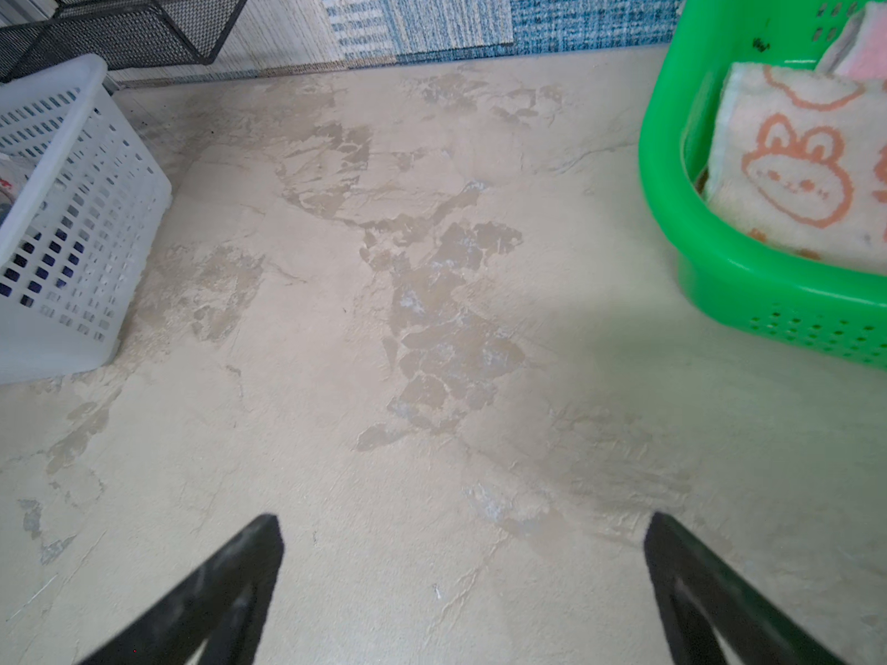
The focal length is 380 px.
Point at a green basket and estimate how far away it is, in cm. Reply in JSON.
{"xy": [878, 306], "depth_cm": 10.7}
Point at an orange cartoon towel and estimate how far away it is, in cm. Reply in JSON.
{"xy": [856, 172], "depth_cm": 17.6}
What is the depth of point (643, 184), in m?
0.148
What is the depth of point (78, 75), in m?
0.317
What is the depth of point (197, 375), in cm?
28.8
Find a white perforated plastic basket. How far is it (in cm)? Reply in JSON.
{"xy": [32, 322], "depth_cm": 25.5}
